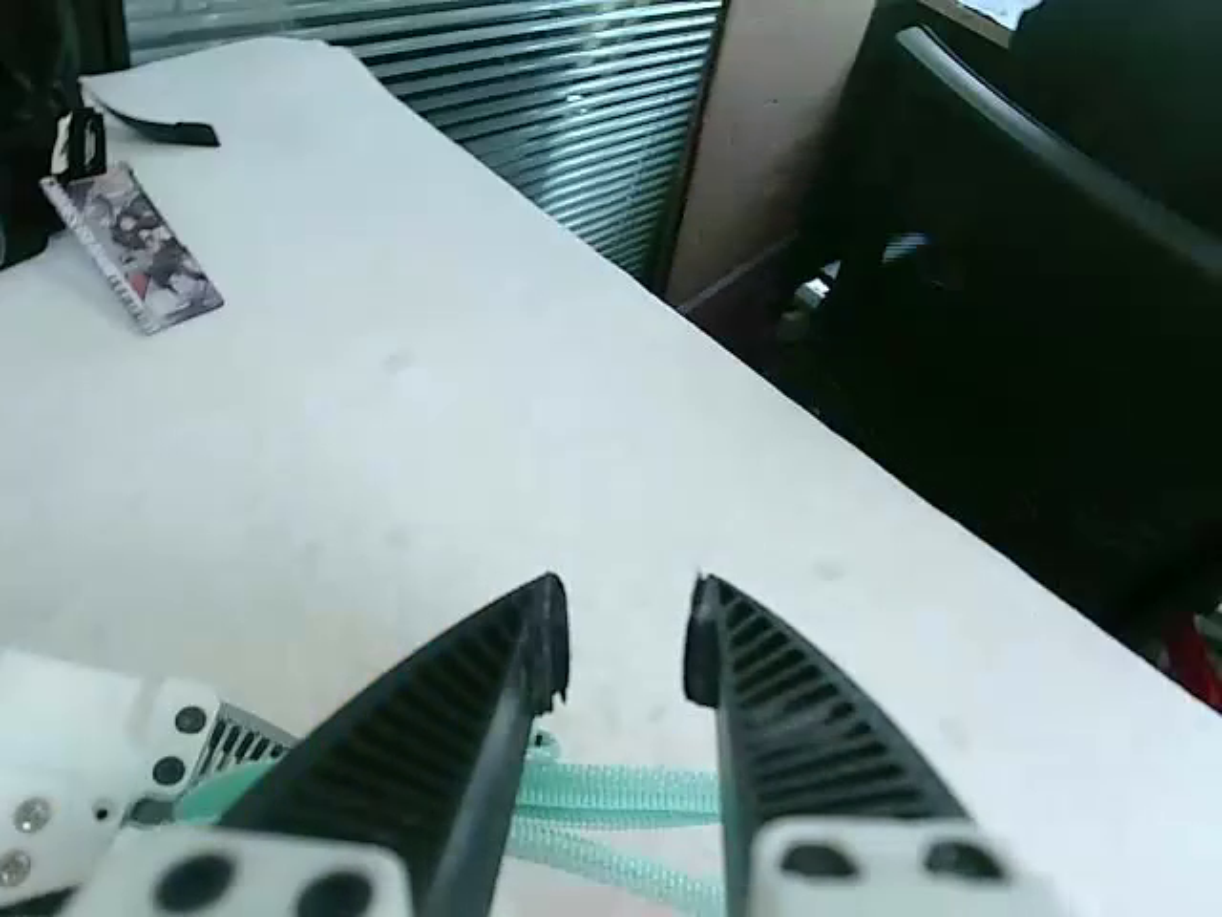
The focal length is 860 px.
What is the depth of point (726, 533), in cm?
52.0
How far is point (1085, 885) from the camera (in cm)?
42.9
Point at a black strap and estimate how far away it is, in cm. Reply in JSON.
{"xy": [161, 128], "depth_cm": 60.5}
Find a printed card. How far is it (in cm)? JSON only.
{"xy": [146, 249], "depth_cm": 50.0}
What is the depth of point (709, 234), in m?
1.611
